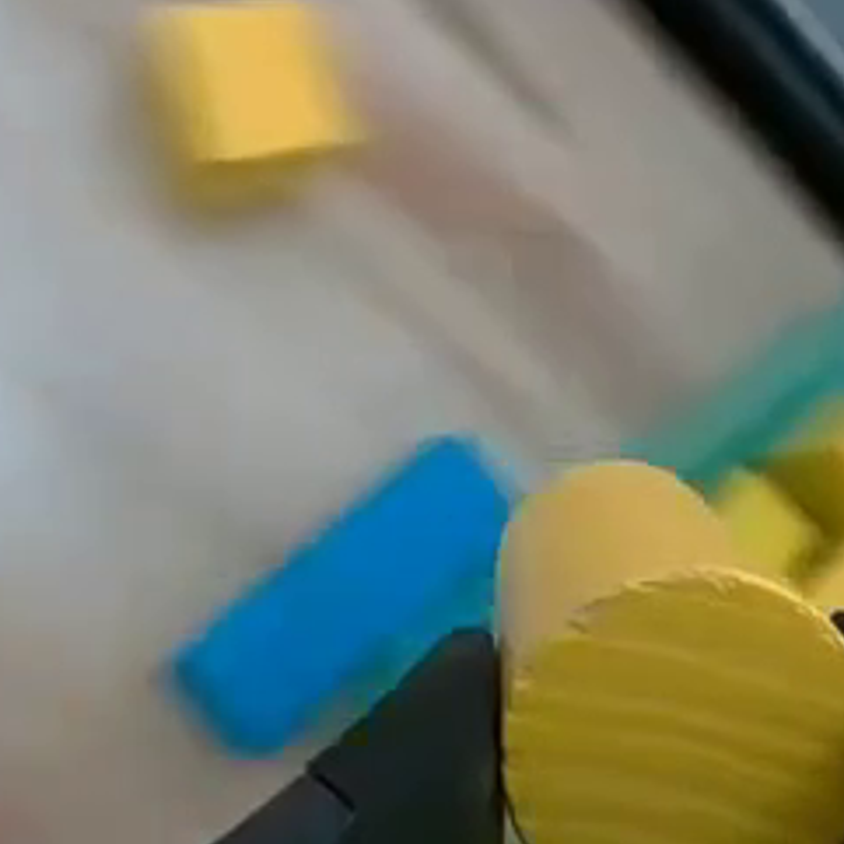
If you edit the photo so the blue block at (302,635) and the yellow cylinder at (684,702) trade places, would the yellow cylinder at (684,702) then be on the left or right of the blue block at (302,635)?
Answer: left
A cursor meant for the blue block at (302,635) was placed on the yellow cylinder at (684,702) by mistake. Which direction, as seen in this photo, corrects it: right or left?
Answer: left
